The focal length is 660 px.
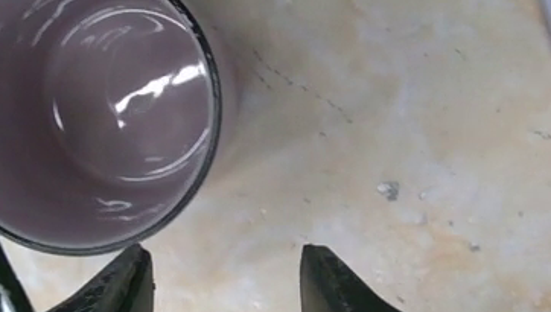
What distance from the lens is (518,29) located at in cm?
26.4

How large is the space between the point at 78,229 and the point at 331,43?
125 mm

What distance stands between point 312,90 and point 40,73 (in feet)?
0.353

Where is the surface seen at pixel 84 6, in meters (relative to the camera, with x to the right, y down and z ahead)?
(-0.075, -0.058, 0.254)

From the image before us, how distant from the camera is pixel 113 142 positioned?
27.0 centimetres

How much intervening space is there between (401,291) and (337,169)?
6.0cm

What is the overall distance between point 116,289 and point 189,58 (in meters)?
0.170

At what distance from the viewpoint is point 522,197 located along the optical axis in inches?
10.81

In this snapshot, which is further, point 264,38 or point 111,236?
point 264,38

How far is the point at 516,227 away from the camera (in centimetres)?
27.6

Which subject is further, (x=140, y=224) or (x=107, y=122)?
(x=107, y=122)

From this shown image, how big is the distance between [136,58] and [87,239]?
0.095 metres

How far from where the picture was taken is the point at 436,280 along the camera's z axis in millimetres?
281

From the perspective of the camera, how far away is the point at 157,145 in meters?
0.269

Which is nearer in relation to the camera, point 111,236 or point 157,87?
point 111,236

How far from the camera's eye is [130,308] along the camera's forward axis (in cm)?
11.3

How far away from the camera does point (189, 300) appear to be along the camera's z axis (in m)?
0.287

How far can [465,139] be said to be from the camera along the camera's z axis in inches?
10.69

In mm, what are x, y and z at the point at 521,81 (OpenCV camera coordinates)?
(98, -30, 267)

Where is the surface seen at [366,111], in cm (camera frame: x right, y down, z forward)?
(3.7, -1.8, 27.1)

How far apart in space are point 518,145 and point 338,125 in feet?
0.240
